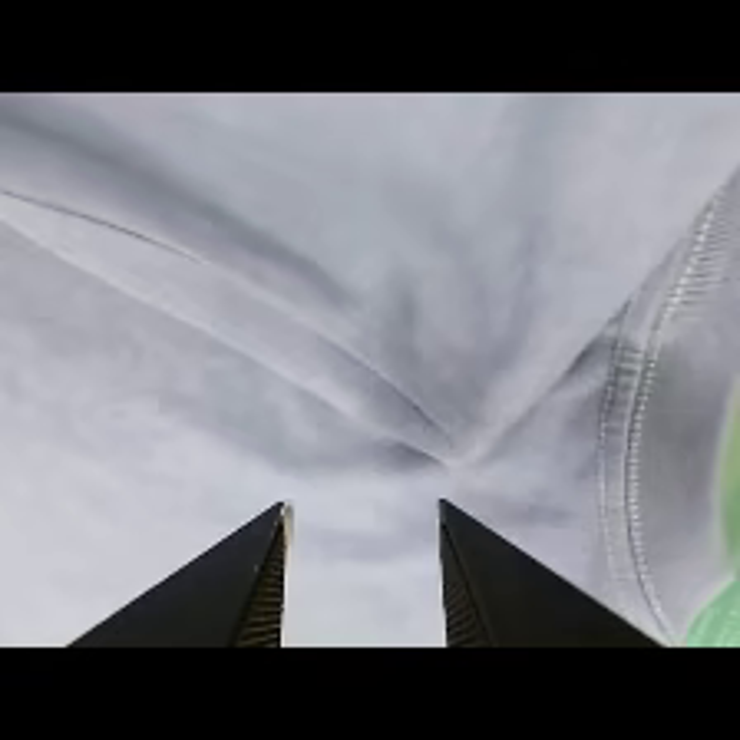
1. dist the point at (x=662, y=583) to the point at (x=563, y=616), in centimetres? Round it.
~15 cm
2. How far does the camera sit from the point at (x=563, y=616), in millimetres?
~110 mm
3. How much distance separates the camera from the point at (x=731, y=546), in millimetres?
~232 mm
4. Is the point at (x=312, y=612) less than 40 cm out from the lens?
yes
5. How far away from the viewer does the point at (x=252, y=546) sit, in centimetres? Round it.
~14 cm
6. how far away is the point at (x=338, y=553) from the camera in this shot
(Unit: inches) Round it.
~10 in
